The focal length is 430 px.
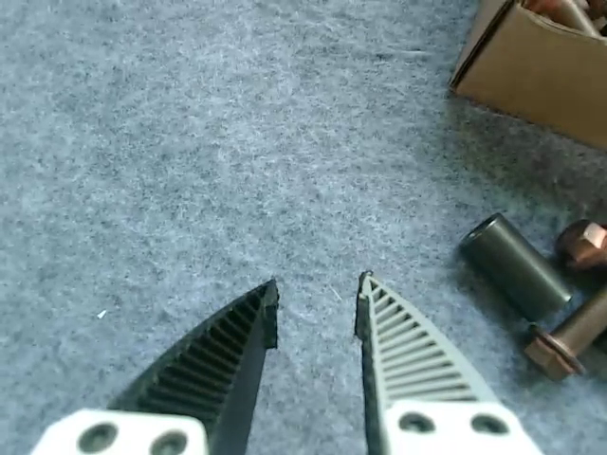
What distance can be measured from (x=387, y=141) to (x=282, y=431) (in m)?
0.11

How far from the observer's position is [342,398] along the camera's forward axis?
141mm

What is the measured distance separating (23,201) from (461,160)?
0.16m

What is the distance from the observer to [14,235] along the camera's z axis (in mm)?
152

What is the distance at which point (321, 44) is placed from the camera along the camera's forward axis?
169 mm

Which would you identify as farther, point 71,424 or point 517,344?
point 517,344

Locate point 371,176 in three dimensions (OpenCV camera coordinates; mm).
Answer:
(25, -18, 157)

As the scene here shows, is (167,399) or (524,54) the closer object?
(167,399)

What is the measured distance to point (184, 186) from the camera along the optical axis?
0.16m

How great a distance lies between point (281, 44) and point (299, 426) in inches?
5.51

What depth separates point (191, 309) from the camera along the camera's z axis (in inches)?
5.78

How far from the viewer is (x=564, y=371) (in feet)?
0.43

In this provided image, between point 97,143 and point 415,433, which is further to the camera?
point 97,143

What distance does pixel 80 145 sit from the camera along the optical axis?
0.523ft

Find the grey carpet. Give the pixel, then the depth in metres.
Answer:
(190, 143), 0.160 metres

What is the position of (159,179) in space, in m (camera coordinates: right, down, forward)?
(-0.053, -0.017, 0.157)

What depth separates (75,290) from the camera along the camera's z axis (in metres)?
0.15

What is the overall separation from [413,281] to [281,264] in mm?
47
